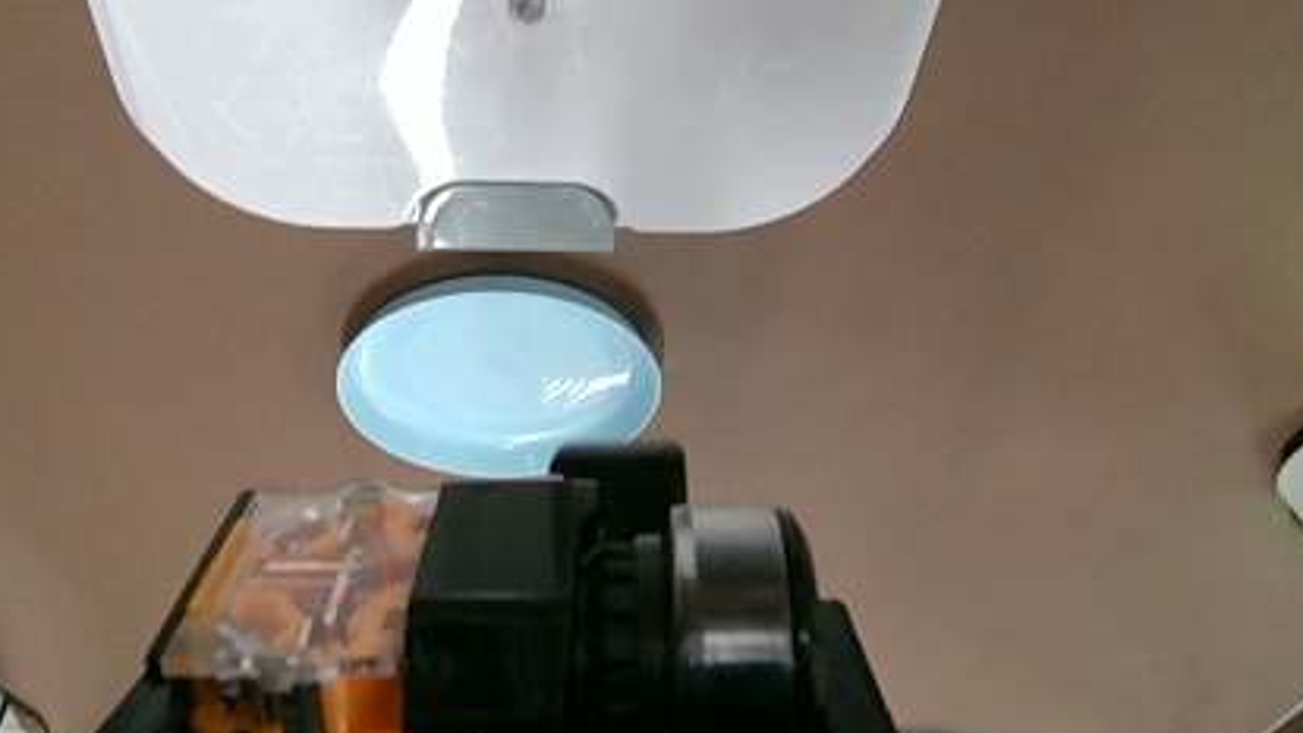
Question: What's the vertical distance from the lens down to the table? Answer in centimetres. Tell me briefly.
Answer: The camera is 42.3 cm above the table.

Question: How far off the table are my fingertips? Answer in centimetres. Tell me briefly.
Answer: To bring its tips level with the table, the hand must descend 35.3 cm.

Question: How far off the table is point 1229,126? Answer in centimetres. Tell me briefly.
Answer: Relative to the table, the height of point 1229,126 is 0.0 cm.

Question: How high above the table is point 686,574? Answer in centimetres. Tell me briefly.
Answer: Relative to the table, the height of point 686,574 is 36.4 cm.

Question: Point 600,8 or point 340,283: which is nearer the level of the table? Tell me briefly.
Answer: Of point 600,8 and point 340,283, point 340,283 is lower.

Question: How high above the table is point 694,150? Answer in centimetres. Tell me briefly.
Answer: Measured up from the table, point 694,150 is at 15.1 cm.

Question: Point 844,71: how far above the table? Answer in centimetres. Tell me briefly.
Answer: Point 844,71 is 14.8 cm above the table.

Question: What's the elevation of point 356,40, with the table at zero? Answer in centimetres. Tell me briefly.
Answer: Relative to the table, the height of point 356,40 is 15.0 cm.

